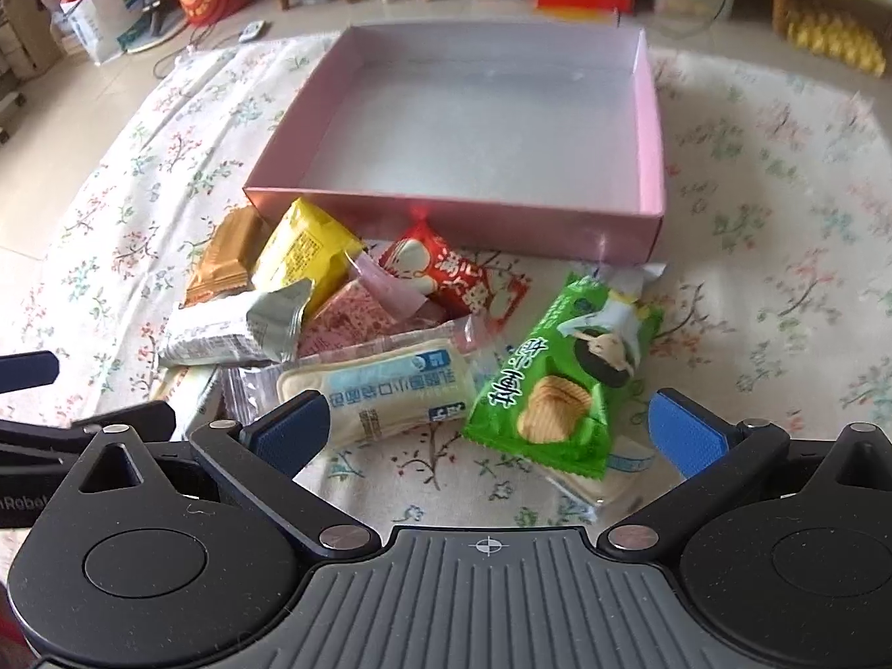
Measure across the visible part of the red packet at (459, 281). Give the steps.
Real size ≈ 7.5 cm
Edges: (394, 242), (512, 312)
Size in the image = sqrt((512 - 394)^2 + (312 - 242)^2) = 137 px
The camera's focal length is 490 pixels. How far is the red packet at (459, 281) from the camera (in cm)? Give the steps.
Distance = focal length * real size / size in the image = 490 * 7.5 / 137 = 26.8 cm
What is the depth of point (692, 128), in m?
0.343
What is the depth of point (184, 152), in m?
0.377
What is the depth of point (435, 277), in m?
0.254
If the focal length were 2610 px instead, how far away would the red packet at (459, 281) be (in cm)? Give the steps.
Distance = focal length * real size / size in the image = 2610 * 7.5 / 137 = 142.9 cm
